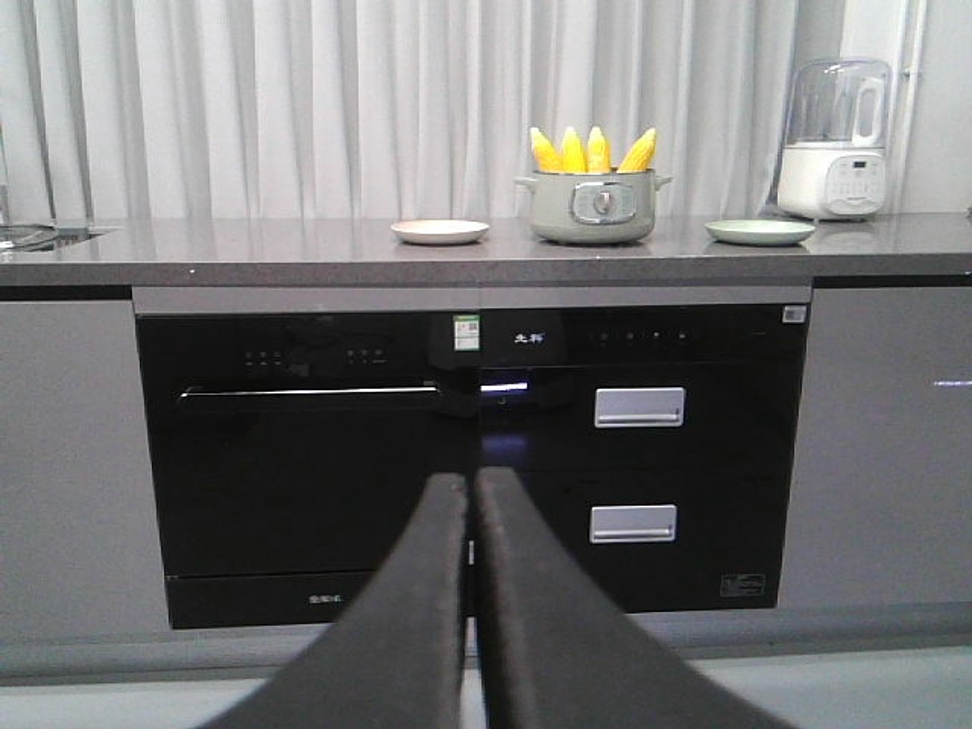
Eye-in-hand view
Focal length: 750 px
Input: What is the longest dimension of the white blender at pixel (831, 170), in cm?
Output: 36.3 centimetres.
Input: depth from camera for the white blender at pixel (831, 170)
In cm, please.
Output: 167.6 centimetres.
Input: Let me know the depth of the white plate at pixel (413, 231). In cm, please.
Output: 140.8 centimetres.
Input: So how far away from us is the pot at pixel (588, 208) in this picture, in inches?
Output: 52.9 inches.
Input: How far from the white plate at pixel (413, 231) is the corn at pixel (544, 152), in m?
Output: 0.293 metres.
